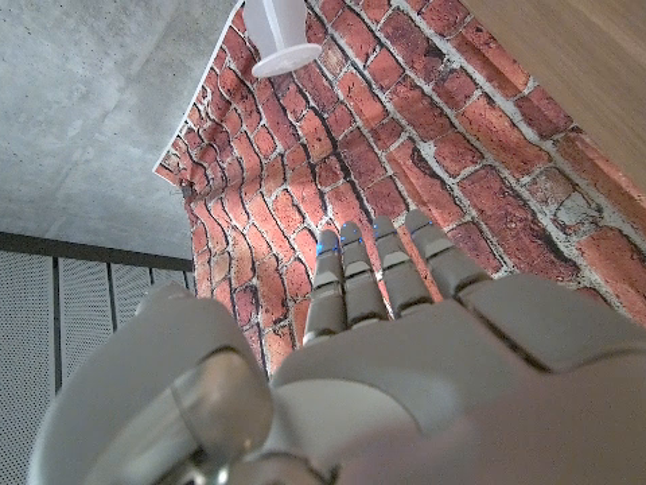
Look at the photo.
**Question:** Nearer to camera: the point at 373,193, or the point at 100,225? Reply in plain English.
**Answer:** Weighing the point at 373,193 against the point at 100,225 for camera distance, the nearer is the point at 373,193.

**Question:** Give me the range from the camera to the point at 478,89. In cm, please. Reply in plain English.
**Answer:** The range from the camera to the point at 478,89 is 55 centimetres.

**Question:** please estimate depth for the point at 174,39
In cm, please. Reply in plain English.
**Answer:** Looking through the camera, the point at 174,39 is about 87 centimetres away.

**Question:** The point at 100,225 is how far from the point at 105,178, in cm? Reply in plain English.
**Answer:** A straight line from the point at 105,178 to the point at 100,225 would be 28 centimetres long.

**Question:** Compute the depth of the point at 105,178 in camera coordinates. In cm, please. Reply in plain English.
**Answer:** Seen from the camera, the point at 105,178 lies at a depth of 114 centimetres.

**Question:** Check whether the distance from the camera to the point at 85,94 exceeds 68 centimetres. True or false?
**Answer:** True.

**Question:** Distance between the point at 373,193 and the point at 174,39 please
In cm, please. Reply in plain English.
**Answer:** Going straight from the point at 373,193 to the point at 174,39 covers 76 centimetres.

